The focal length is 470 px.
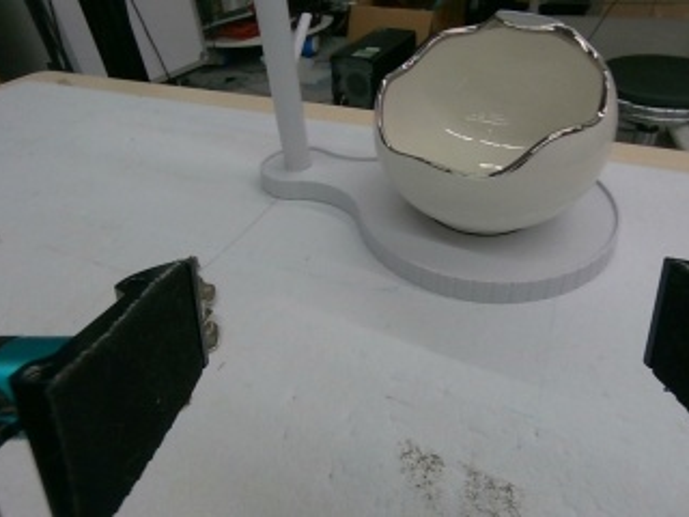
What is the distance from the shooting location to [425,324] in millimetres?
248

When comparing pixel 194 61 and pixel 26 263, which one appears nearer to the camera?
pixel 26 263

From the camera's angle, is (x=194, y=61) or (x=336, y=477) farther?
(x=194, y=61)

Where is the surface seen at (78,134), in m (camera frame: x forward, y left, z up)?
(0.475, 0.261, 0.122)

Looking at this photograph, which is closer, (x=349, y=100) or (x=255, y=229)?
(x=255, y=229)

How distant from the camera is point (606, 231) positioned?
27.7 centimetres

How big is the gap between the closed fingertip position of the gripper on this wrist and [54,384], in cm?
7.5

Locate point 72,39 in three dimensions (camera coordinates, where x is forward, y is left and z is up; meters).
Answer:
(1.670, 0.939, 0.757)

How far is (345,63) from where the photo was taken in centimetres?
163.6

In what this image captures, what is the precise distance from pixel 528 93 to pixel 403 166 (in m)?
0.112

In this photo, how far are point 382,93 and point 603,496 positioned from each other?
227 millimetres

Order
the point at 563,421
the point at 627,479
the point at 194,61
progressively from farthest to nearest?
the point at 194,61
the point at 563,421
the point at 627,479

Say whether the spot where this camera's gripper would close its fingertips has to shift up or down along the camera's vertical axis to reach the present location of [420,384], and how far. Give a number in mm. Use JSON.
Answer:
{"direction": "down", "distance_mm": 53}

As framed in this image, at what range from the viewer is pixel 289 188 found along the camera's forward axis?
34.5 centimetres

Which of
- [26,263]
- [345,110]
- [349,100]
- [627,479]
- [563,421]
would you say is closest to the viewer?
[627,479]

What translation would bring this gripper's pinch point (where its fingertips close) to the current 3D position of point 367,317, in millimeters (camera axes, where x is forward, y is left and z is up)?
(143, 3, -26)

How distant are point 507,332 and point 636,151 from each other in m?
0.260

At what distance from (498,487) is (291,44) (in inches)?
11.20

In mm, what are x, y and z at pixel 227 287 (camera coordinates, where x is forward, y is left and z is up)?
(282, 69, -17)

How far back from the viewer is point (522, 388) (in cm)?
21.2

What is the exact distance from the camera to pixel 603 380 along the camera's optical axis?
0.212m

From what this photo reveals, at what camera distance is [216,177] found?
1.256 ft

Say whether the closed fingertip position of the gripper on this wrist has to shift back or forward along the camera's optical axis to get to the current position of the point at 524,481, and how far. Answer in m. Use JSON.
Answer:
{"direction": "forward", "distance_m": 0.069}

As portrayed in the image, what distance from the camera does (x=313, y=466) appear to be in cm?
19.4

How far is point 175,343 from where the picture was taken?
0.273ft

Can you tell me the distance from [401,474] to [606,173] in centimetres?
28.7

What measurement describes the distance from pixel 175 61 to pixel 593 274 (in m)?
2.685
